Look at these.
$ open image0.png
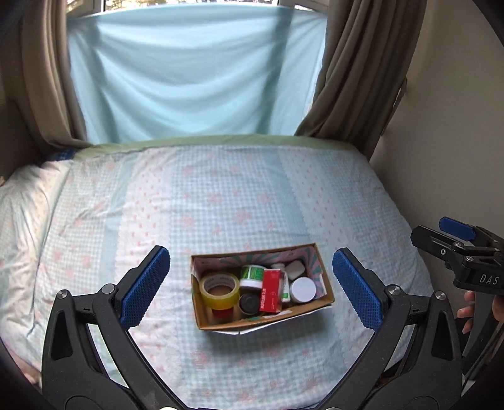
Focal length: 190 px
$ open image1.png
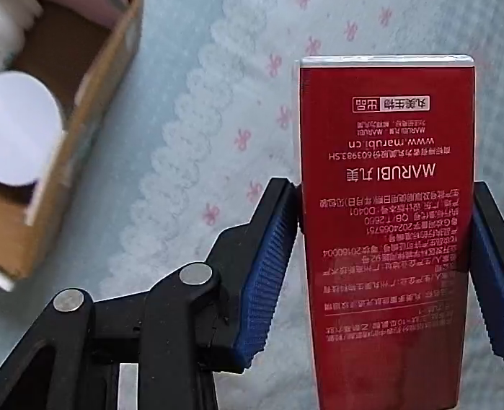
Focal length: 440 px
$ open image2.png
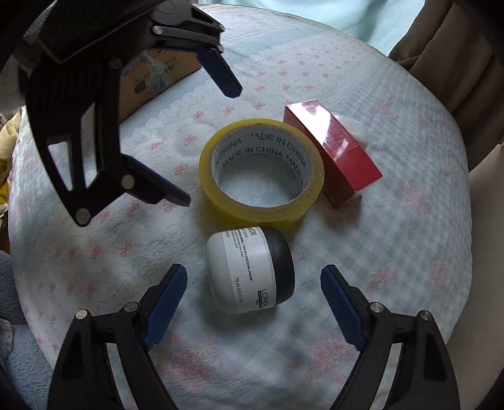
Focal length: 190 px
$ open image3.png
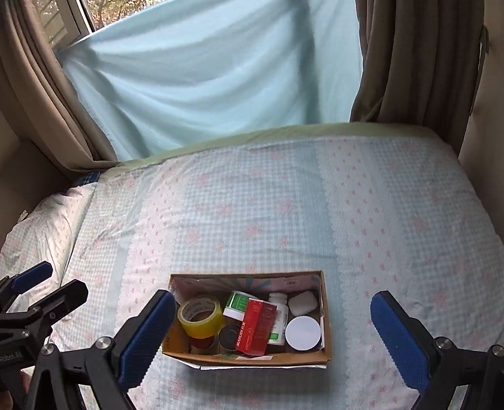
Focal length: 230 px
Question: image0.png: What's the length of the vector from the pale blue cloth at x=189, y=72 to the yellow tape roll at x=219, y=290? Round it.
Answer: About 90 cm.

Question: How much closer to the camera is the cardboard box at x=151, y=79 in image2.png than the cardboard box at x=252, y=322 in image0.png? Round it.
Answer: 15 cm.

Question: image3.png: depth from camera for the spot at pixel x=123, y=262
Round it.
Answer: About 63 cm.

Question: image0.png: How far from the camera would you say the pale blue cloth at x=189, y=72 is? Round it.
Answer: About 76 cm.

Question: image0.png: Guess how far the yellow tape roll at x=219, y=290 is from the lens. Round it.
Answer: About 45 cm.

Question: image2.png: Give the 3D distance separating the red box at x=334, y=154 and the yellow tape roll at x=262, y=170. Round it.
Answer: About 7 cm.

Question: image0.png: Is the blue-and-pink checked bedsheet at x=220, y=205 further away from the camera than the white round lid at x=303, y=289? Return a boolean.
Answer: True

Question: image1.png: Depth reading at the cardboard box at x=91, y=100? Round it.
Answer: About 23 cm.

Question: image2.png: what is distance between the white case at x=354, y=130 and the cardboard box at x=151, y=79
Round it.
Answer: About 27 cm.

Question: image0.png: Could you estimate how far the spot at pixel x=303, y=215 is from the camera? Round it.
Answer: About 64 cm.

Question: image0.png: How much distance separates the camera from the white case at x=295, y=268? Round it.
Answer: About 51 cm.

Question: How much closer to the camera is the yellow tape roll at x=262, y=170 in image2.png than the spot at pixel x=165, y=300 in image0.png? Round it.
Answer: 23 cm.

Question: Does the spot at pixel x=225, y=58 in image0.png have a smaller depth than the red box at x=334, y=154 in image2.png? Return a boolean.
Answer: False

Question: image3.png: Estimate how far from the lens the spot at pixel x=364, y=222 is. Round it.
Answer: About 52 cm.

